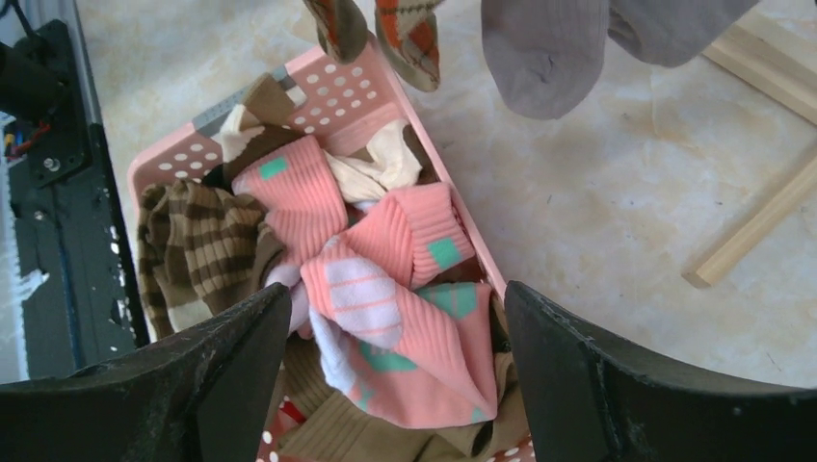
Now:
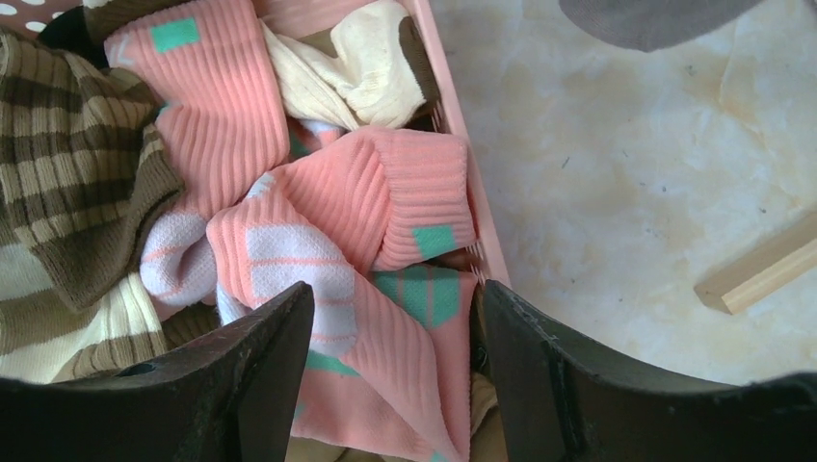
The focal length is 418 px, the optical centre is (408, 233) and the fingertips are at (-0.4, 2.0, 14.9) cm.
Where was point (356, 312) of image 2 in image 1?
[399, 306]
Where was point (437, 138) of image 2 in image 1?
[432, 185]
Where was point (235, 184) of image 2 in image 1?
[315, 245]
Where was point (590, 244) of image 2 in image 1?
[584, 256]
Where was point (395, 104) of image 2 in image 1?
[407, 175]
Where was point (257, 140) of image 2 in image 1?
[327, 218]
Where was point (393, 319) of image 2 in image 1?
[425, 308]
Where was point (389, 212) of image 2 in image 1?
[412, 239]
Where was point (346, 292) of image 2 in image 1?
[390, 294]
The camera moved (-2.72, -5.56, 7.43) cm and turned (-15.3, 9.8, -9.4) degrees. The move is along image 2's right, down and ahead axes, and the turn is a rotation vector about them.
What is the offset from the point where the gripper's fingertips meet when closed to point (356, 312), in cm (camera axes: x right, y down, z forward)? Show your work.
Same point in image 1: (399, 306)
Lens distortion: small
With the camera's turn undone = (399, 306) rotated by (15.3, -9.8, 9.4) degrees = (324, 186)
Shift in y = 186 − 312 = -126 px
Pixels from centre = 186 − 233 = -47 px
Depth = (focal length × move down − pixels from centre × move ahead) / shift = (418 × (-5.56) − (-47) × 7.43) / (-126) = (-2324.08 − (-349.21)) / (-126) = -1974.87 / (-126) = 15.7 cm
Right of the camera = (x − centre x) × depth / focal length = (356 − 408) × 15.7 / 418 = -2.0 cm
Down from the camera = (y − centre y) × depth / focal length = (312 − 233) × 15.7 / 418 = 3.0 cm
From the fingertips = (right, down, depth) − fingertips = (-2.0, 3.0, 15.7) − (-0.4, 2.0, 14.9) = (-1.6, 1.0, 0.8) cm
Between the fingers? maybe
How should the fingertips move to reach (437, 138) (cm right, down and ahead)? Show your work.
Same point in image 1: (432, 185)
Lens distortion: small
With the camera's turn undone = (432, 185) rotated by (15.3, -9.8, 9.4) degrees = (377, 64)
Shift in y = 64 − 138 = -74 px
Pixels from centre = 64 − 233 = -169 px
Depth = (focal length × move down − pixels from centre × move ahead) / shift = (418 × (-5.56) − (-169) × 7.43) / (-74) = (-2324.08 − (-1255.67)) / (-74) = -1068.41 / (-74) = 14.4 cm
Right of the camera = (x − centre x) × depth / focal length = (437 − 408) × 14.4 / 418 = 1.0 cm
Down from the camera = (y − centre y) × depth / focal length = (138 − 233) × 14.4 / 418 = -3.3 cm
From the fingertips = (right, down, depth) − fingertips = (1.0, -3.3, 14.4) − (-0.4, 2.0, 14.9) = (1.4, -5.3, -0.5) cm
Between the fingers? no
